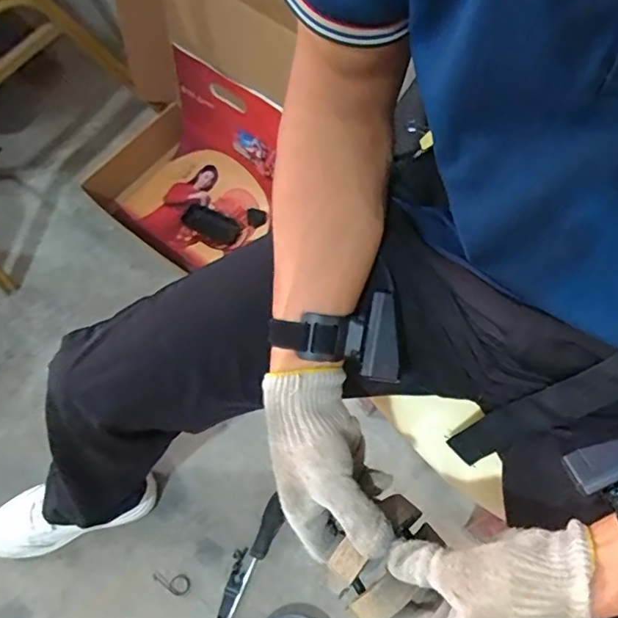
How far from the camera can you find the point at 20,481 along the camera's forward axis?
891 mm

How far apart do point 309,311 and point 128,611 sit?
65.3cm

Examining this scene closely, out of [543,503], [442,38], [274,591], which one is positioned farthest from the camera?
[274,591]

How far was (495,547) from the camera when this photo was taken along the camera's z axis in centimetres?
31.3

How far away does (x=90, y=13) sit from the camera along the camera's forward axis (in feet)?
3.659

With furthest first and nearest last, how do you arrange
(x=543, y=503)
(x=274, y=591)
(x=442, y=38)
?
(x=274, y=591)
(x=543, y=503)
(x=442, y=38)

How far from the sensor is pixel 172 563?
0.787 m

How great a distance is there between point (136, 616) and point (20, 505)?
256mm

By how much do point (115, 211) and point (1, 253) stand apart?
0.290m

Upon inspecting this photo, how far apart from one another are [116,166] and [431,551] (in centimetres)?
99.1

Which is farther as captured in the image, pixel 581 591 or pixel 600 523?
pixel 600 523

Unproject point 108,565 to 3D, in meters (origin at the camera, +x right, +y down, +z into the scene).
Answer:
(-0.316, 0.407, 0.787)

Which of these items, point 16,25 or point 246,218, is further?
point 246,218

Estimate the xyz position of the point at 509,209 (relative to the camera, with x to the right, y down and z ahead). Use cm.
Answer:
(10.9, -5.2, 28.1)

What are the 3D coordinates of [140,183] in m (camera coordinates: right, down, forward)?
(-0.350, -0.256, 1.140)

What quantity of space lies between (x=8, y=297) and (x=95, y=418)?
75.1 centimetres

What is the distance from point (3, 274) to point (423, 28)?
41.00 inches

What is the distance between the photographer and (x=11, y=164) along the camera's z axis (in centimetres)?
123.4

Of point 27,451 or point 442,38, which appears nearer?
point 442,38

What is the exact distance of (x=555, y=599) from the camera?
28.2 cm

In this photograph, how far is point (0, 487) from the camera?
883 mm

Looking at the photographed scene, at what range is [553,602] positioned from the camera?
0.926 feet

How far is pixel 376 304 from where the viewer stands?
1.335 ft
